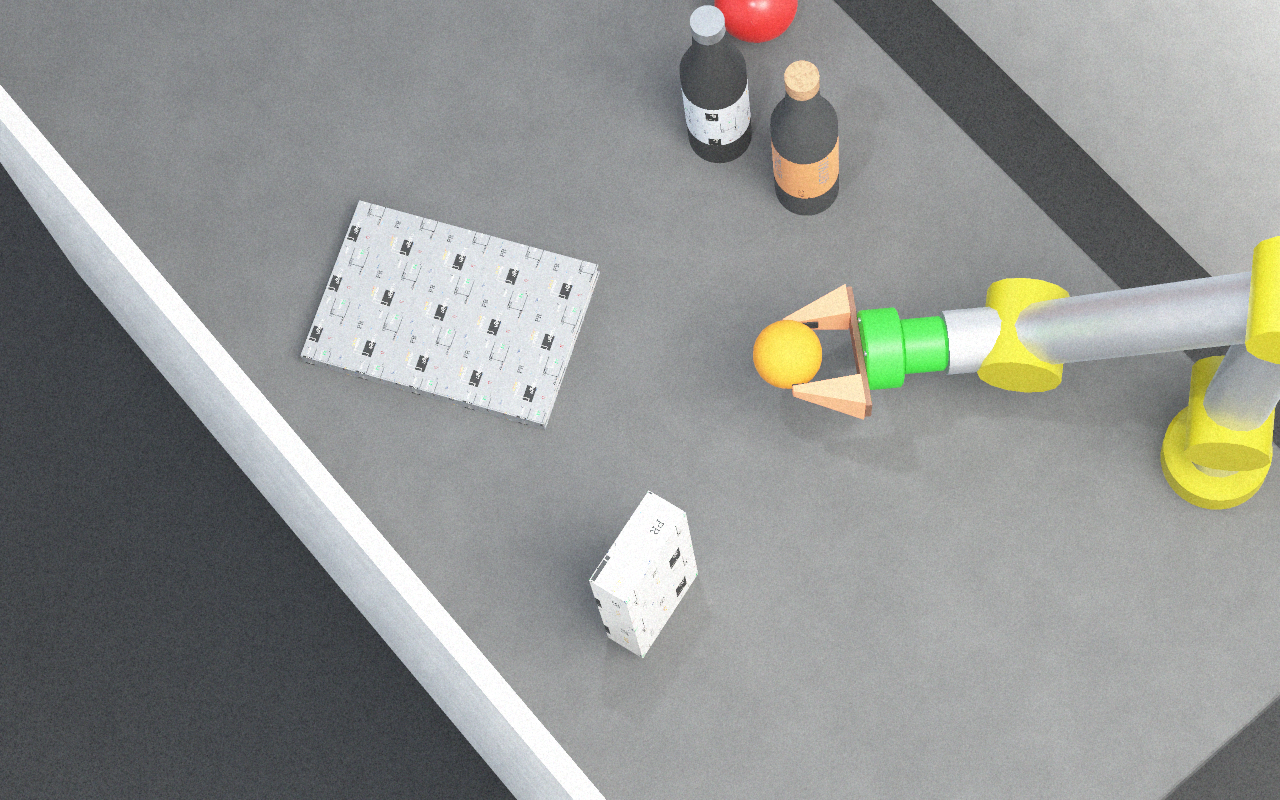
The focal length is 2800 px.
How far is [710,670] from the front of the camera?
2465 millimetres

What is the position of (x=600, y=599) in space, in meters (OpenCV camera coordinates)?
(-0.033, 0.168, 2.351)

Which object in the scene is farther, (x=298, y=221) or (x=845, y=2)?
(x=845, y=2)

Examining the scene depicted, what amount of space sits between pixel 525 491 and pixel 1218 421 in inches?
24.50

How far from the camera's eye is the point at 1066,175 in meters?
3.435

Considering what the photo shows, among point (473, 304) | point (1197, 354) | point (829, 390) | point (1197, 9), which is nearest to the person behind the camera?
point (829, 390)

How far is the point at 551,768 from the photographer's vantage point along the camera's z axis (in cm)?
231.2

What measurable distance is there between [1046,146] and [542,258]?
41.69 inches

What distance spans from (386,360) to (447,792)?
827mm

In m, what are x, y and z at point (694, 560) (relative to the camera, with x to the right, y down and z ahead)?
(0.048, 0.141, 2.452)

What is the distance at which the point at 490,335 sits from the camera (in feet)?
8.427

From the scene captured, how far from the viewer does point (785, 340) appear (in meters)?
2.389

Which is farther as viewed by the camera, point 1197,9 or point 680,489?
point 1197,9

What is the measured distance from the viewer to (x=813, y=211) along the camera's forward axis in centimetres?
259.6

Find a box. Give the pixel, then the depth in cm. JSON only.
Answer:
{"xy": [645, 574], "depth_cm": 230.9}

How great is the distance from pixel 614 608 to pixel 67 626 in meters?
1.192

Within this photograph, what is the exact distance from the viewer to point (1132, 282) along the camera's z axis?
338.2 cm

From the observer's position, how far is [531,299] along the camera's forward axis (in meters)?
2.577
